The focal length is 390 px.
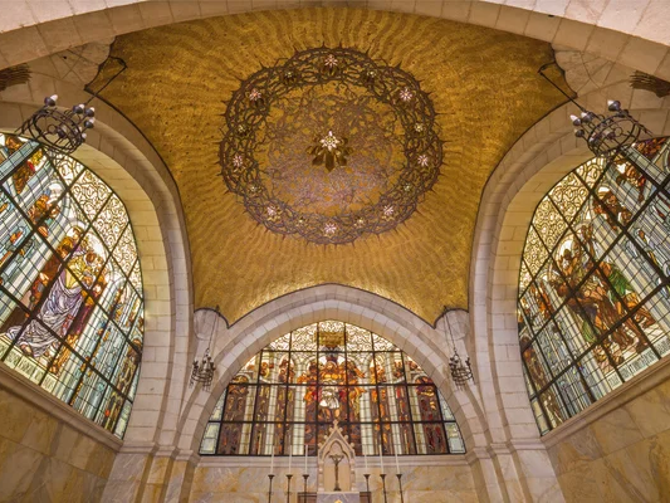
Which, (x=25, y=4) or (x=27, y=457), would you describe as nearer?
(x=25, y=4)

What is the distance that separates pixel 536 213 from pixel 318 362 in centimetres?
700

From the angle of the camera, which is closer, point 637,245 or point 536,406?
point 637,245

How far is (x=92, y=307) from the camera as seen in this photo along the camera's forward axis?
7.00 metres

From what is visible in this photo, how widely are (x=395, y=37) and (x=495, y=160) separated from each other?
2885 mm

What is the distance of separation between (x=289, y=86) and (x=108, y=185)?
3743 millimetres

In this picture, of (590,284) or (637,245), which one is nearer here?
(637,245)

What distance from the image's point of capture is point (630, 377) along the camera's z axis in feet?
18.5

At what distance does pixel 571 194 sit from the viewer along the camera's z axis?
22.5ft

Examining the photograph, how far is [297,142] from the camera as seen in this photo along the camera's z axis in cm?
794

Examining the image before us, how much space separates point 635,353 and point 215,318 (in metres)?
8.23

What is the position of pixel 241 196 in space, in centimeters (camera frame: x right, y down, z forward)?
(-199, -117, 837)

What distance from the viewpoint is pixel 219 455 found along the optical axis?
9.34 m

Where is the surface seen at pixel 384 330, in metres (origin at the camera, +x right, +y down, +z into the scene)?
(1.28, 2.05, 10.14)

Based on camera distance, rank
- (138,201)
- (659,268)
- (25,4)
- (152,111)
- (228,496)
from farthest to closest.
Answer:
(228,496)
(138,201)
(152,111)
(659,268)
(25,4)

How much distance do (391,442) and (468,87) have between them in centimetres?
828

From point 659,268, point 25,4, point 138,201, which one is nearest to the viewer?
point 25,4

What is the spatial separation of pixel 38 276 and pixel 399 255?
705 cm

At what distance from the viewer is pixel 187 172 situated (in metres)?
7.56

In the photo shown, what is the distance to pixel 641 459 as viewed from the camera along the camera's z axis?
5.32 m

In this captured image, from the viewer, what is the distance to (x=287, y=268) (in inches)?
389

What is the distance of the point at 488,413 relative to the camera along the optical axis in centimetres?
822

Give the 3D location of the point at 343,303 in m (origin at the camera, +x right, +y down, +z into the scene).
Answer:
(0.24, 1.40, 10.45)
